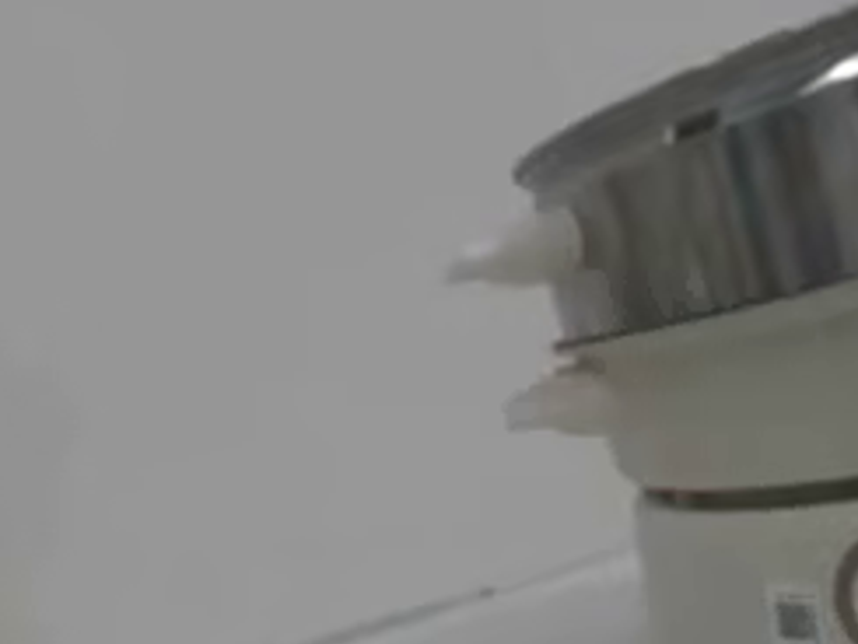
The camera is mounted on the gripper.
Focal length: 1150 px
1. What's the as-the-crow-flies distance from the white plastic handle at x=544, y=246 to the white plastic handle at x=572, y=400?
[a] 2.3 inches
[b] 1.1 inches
[a] 2.3 inches
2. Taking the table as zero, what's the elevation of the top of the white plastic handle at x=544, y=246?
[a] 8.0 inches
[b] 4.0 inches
[a] 8.0 inches
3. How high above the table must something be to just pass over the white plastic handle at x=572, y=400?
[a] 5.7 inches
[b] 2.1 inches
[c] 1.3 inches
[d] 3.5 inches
[a] 5.7 inches
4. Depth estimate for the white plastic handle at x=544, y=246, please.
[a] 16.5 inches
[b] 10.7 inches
[a] 16.5 inches
